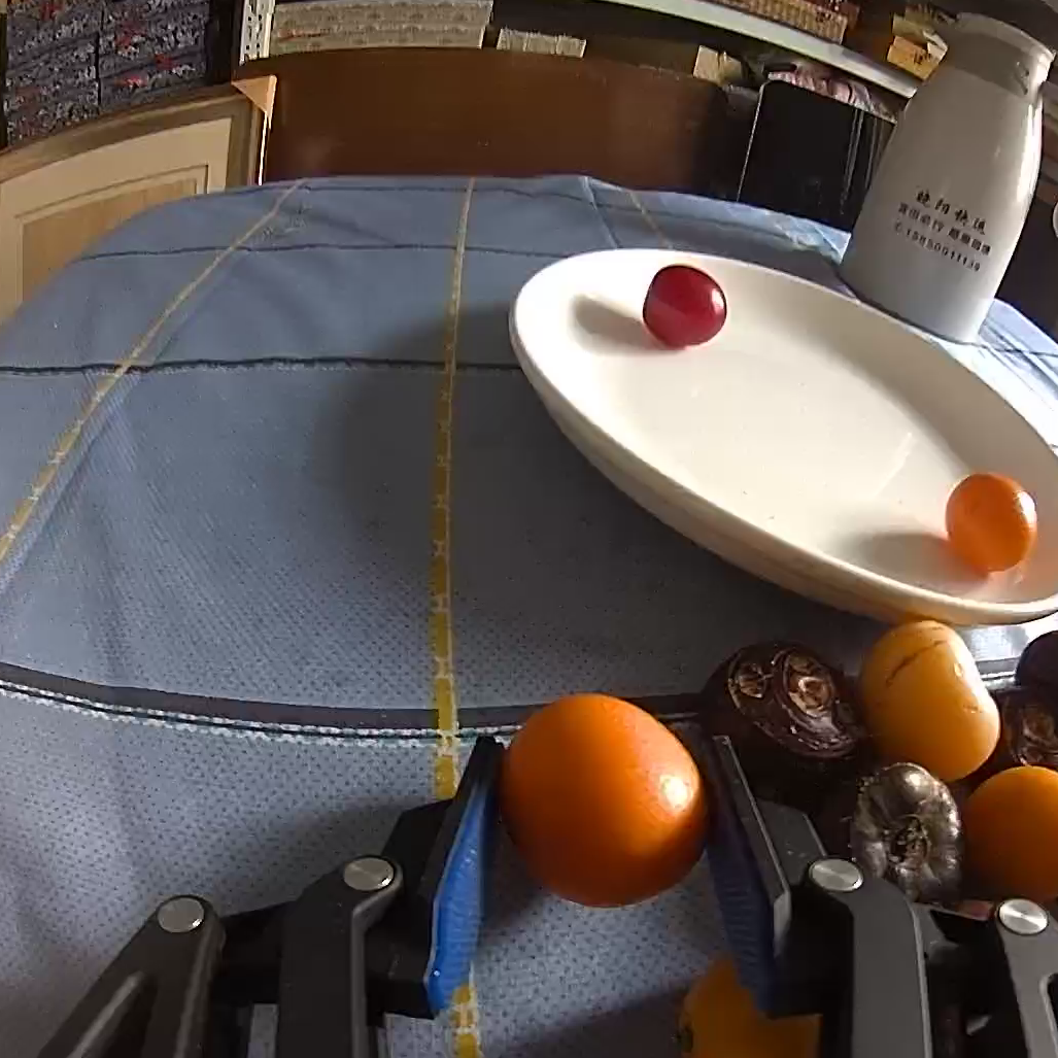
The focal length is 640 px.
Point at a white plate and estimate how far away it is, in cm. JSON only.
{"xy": [806, 444], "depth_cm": 24.8}
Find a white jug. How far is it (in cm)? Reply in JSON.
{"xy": [937, 231], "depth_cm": 38.9}
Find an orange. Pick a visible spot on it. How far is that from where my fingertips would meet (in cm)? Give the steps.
Where the fingertips would meet: at (599, 765), depth ≈ 13.1 cm
Orange: at (600, 788), depth ≈ 9.7 cm
Ahead = object depth - fingertip depth = 9.7 - 13.1 = -3.4 cm
Right of the fingertips ≈ 0.0 cm
Down from the fingertips ≈ -0.5 cm
Straight-line distance = √(ahead² + right² + down²) = √((-3.4)² + 0.0² + (-0.5)²) = 3.4 cm
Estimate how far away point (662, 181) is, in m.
1.021
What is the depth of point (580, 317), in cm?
26.0
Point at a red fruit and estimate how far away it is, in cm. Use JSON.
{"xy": [686, 309], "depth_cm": 25.7}
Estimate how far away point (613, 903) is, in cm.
9.8
